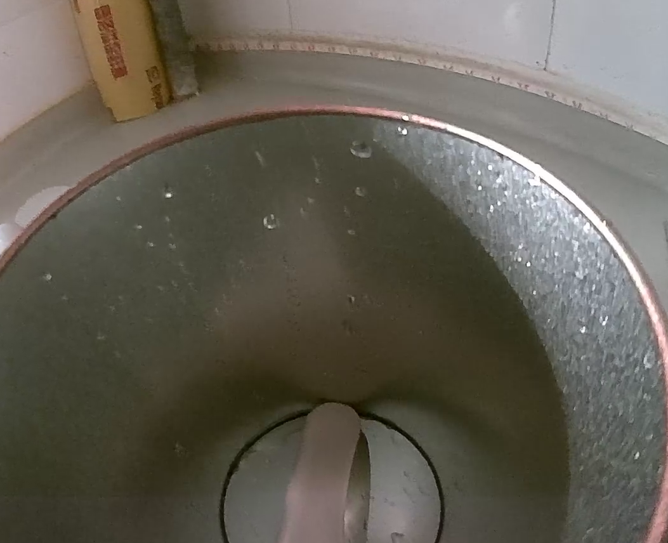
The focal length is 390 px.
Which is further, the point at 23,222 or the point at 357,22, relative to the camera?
the point at 357,22

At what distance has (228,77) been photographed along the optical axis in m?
0.47

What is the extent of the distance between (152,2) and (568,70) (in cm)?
43.9

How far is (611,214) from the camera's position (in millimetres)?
249

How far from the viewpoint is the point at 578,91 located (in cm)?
28.1

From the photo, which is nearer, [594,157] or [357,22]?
[594,157]

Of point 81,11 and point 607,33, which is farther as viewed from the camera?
point 81,11

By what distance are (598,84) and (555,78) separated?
43mm

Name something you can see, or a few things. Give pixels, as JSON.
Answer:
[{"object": "pan lid", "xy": [306, 361]}]

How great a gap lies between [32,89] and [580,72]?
59.5 cm

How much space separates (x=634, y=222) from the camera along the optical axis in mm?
241

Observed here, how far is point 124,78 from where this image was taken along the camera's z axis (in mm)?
365

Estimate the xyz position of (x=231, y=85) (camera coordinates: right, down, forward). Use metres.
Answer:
(-0.126, -0.232, 0.440)

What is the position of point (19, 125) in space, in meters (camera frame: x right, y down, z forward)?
(-0.377, -0.177, 0.338)

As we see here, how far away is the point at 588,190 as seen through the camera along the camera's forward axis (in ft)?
0.88

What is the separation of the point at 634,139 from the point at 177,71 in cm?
49.6

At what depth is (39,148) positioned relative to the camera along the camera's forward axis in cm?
36.6

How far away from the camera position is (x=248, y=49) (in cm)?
42.8
